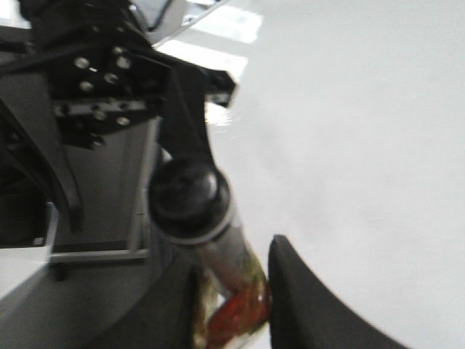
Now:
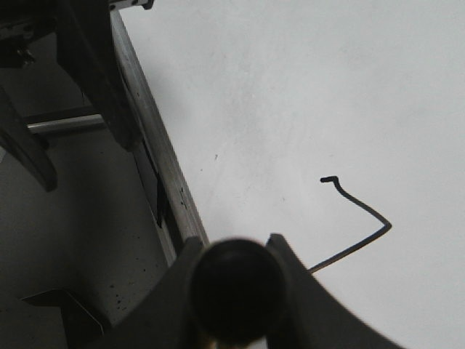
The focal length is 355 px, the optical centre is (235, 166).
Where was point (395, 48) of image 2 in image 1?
[408, 214]
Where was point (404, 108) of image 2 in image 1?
[420, 266]
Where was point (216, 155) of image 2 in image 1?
hidden
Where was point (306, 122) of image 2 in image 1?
[332, 270]
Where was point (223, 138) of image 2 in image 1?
hidden
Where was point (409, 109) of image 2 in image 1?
[425, 268]
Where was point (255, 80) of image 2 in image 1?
[286, 228]
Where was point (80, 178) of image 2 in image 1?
[95, 313]
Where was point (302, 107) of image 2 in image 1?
[328, 256]
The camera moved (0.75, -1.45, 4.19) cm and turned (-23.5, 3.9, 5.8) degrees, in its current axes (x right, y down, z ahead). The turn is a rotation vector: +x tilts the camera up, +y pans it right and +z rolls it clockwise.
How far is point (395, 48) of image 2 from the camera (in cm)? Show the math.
Match in image 1: (408, 214)
Lens distortion: small
Corrected for the turn = (408, 214) rotated by (23.5, -3.9, -5.8) degrees = (381, 49)
Parallax in x = 381 - 395 = -14 px
Pixels from centre = 381 - 235 = 146 px
Depth = (focal length * move right - pixels from centre * move ahead) / parallax = (355 * 0.75 - 146 * 4.19) / (-14) = (266.25 - 611.74) / (-14) = -345.49 / (-14) = 24.7 cm
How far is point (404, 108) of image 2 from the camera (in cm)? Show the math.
Match in image 1: (420, 266)
Lens distortion: small
Corrected for the turn = (420, 266) rotated by (23.5, -3.9, -5.8) degrees = (388, 100)
Parallax in x = 388 - 404 = -16 px
Pixels from centre = 388 - 235 = 153 px
Depth = (focal length * move right - pixels from centre * move ahead) / parallax = (355 * 0.75 - 153 * 4.19) / (-16) = (266.25 - 641.07) / (-16) = -374.82 / (-16) = 23.4 cm
